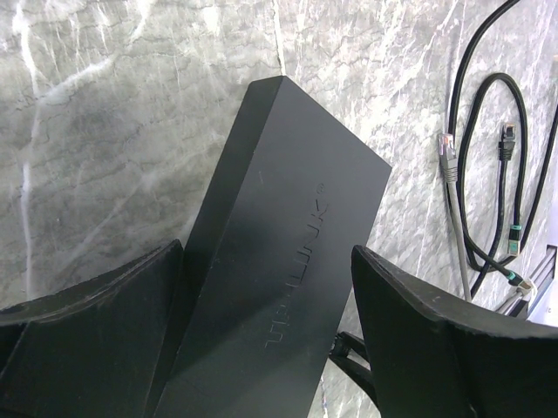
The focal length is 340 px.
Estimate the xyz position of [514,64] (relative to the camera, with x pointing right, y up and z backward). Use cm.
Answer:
(27.0, 16.7, -38.4)

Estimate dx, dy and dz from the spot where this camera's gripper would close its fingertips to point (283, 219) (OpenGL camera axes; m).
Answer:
(0.009, 0.014, -0.008)

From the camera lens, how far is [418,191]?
285 mm

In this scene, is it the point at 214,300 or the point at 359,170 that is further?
the point at 359,170

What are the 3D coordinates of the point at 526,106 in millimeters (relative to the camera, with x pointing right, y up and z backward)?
(317, 134, -431)

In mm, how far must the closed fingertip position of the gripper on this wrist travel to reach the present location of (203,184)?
42

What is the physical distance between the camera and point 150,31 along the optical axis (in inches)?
5.20

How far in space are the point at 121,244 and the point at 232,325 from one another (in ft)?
0.189

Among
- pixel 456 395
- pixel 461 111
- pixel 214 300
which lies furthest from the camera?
pixel 461 111

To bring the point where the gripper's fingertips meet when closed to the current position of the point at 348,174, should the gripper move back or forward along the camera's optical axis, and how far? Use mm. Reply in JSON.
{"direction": "forward", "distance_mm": 33}

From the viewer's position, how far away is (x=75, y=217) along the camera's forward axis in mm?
126

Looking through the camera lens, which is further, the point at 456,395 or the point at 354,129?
the point at 354,129

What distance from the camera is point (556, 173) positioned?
58.8cm

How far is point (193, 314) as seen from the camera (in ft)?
0.441

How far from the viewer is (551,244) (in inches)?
25.62

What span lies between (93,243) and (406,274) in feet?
0.376

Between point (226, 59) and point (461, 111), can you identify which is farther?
point (461, 111)

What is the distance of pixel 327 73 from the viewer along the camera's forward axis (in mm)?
197

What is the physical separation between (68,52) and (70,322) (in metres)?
0.094

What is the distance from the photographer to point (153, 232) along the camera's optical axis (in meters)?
0.146

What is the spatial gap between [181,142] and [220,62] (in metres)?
0.041

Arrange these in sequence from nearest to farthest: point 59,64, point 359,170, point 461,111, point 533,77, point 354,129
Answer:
1. point 59,64
2. point 359,170
3. point 354,129
4. point 461,111
5. point 533,77

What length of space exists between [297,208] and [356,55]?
0.113 metres

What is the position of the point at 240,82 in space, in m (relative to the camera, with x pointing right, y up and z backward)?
(-0.018, 0.061, -0.161)

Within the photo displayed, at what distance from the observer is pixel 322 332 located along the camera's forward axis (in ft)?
0.620

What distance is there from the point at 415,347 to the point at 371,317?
3.6 centimetres

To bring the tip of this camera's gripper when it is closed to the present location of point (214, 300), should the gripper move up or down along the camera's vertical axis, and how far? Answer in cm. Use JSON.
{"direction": "down", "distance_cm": 1.9}
